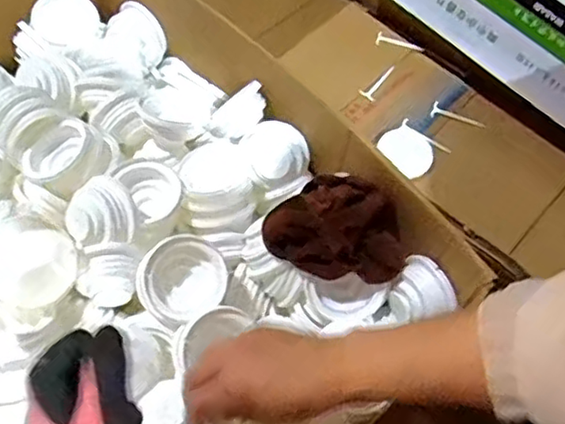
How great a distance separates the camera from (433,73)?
1.16m

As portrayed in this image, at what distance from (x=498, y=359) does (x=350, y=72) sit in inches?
35.68

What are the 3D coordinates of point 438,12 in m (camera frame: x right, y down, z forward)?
(0.263, -0.337, 1.051)

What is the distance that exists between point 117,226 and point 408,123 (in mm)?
588

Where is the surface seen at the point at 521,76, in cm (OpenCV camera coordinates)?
(38.6, -22.0, 101.1)

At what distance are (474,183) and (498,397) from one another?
2.285ft

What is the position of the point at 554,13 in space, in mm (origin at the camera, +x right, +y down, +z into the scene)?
(405, -296, 931)

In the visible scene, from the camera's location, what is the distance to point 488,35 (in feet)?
3.35

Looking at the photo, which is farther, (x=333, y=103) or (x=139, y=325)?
(x=333, y=103)

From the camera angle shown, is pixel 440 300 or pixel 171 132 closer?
pixel 440 300

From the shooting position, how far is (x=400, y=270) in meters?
0.63

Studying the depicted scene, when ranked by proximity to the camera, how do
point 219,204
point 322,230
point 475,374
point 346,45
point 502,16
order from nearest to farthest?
point 475,374
point 322,230
point 219,204
point 502,16
point 346,45

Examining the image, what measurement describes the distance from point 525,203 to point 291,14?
1.815 ft

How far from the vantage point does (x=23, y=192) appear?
664 millimetres

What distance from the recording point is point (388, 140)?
1044mm

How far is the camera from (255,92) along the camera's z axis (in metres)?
0.73

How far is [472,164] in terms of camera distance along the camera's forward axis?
1049 millimetres

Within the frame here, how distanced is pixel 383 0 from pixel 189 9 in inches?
20.30

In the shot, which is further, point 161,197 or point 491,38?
point 491,38

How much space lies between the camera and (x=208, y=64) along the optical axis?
775 millimetres

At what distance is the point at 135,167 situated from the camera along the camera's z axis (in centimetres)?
66.0

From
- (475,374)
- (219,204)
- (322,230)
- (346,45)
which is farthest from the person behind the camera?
(346,45)

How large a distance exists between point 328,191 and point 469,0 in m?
0.57
